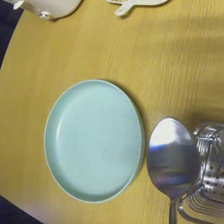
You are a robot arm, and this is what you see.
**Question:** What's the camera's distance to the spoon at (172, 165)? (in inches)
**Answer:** 5.4 inches

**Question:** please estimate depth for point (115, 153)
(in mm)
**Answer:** 346 millimetres

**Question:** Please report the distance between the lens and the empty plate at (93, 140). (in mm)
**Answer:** 375 millimetres

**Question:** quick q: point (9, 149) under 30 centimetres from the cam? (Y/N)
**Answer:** N

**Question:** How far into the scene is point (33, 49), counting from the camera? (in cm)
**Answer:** 55.7 centimetres

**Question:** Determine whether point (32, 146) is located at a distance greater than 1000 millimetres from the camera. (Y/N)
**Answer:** N

